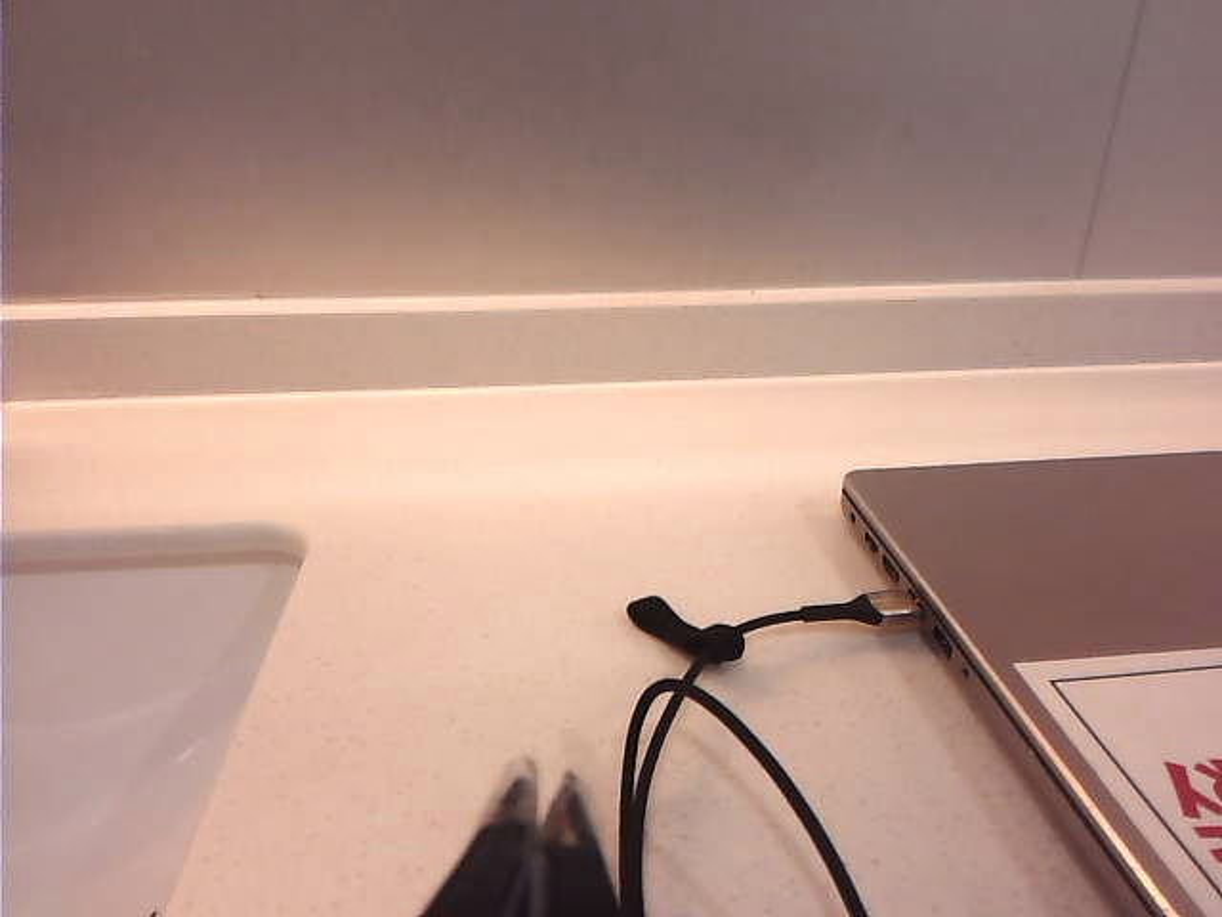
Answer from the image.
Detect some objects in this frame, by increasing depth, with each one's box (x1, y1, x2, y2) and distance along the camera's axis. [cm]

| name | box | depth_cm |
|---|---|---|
| black usb cable | [619, 590, 918, 917] | 29.3 |
| gray laptop | [842, 453, 1222, 915] | 29.3 |

